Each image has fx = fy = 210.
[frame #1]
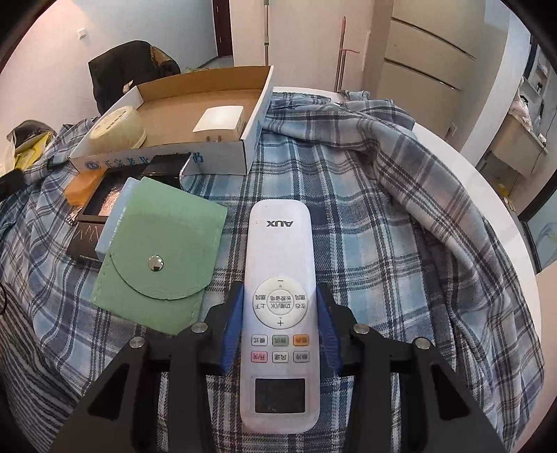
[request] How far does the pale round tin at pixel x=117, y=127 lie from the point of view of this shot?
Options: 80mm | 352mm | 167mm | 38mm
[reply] 167mm
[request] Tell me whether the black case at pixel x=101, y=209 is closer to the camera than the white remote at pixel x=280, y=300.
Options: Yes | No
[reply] No
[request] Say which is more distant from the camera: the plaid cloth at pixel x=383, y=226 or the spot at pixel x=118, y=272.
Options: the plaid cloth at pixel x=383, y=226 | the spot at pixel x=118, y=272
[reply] the plaid cloth at pixel x=383, y=226
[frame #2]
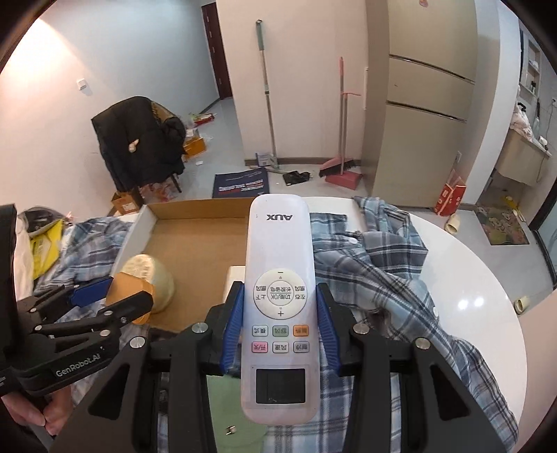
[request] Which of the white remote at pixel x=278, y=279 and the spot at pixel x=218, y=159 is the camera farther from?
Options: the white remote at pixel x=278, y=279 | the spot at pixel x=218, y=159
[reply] the spot at pixel x=218, y=159
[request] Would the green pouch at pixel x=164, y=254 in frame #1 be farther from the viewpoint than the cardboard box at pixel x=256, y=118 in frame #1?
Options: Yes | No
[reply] No
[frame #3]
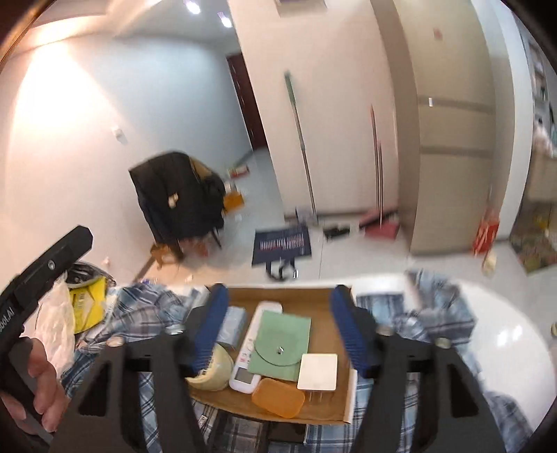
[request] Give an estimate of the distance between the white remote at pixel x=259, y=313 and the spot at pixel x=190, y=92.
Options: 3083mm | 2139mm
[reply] 3083mm
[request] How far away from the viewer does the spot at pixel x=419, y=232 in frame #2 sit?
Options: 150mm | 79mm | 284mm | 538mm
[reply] 284mm
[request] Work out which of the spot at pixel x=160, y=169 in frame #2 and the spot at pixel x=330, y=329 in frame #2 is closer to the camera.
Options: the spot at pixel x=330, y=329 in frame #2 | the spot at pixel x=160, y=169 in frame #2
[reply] the spot at pixel x=330, y=329 in frame #2
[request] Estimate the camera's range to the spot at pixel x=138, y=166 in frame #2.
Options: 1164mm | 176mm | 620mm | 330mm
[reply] 1164mm
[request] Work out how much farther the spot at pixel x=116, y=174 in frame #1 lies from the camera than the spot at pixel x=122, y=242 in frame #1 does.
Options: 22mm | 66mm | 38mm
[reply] 66mm
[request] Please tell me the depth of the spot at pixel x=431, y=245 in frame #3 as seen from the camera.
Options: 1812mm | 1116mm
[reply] 1116mm
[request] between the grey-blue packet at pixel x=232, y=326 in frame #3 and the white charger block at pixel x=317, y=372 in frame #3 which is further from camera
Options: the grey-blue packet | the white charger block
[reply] the grey-blue packet
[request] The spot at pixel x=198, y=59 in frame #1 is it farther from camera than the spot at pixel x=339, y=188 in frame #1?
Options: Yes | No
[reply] Yes
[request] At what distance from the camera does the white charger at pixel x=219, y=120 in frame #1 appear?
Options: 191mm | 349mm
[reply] 191mm
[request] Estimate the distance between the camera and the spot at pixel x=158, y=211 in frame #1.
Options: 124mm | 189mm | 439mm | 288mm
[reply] 124mm
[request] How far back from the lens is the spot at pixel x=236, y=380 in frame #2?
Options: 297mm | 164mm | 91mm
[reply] 164mm
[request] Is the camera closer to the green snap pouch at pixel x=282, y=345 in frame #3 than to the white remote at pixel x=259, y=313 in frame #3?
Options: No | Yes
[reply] Yes
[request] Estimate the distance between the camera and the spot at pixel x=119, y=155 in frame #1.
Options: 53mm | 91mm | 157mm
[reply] 157mm
